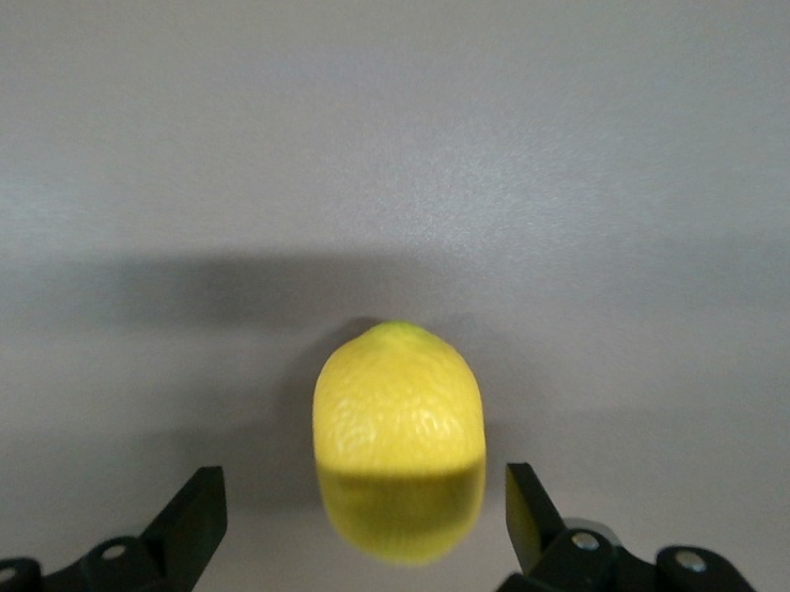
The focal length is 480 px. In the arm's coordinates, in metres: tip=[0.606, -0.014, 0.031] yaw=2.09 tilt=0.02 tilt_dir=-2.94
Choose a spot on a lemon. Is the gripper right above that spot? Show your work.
Lemon: at (399, 432)
Going straight down, the gripper lands at: (366, 471)
Error right in the image: about 0.011 m
Error up in the image: about 0.024 m
Image right, in the arm's axes = (cos(yaw), sin(yaw)) = (cos(2.09), sin(2.09)) = (-0.496, 0.868)
Image up, in the arm's axes = (-sin(yaw), cos(yaw)) = (-0.868, -0.496)
Move = error right * image right + error up * image up = 0.011 * (-0.496, 0.868) + 0.024 * (-0.868, -0.496) = (-0.026, -0.002) m
New position = tip + move = (0.606, -0.014) + (-0.026, -0.002) = (0.580, -0.016) m
Distance to move = sqrt((-0.026)^2 + (-0.002)^2) = 0.026 m
Lined up (within 0.02 m)? 0.026 >= 0.02, so no
